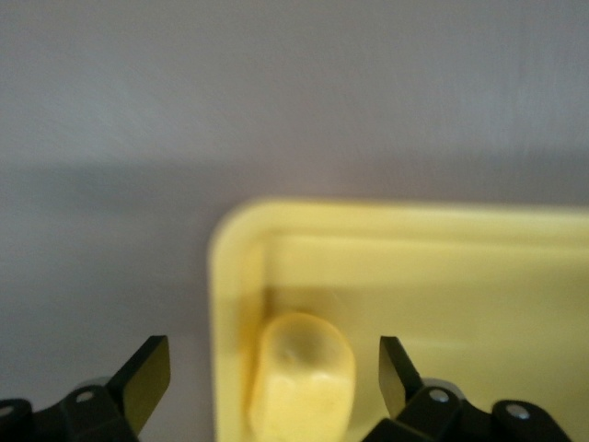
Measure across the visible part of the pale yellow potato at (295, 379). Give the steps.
Actual size ≈ 5.9 cm
Endpoints: (257, 374), (354, 388)
Size in pixels = √((354 − 257)² + (388 − 374)²) = 98 px
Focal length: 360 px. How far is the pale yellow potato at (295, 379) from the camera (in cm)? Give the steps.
Distance = focal length × actual size ÷ size in pixels = 360 × 5.9 ÷ 98 = 21.7 cm
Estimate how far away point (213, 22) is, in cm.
20.2
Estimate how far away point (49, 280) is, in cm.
24.6
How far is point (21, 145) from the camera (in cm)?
22.9
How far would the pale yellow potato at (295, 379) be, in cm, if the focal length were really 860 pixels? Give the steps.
Distance = focal length × actual size ÷ size in pixels = 860 × 5.9 ÷ 98 = 51.8 cm
